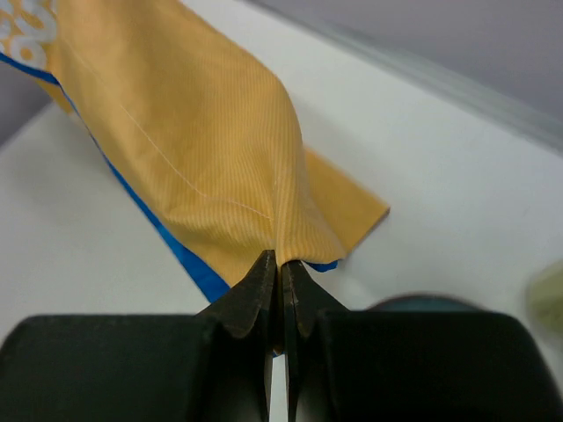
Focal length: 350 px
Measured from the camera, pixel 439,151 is 409 millimeters away.
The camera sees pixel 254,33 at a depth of 517 millimeters.
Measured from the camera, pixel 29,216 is 453 millimeters away.
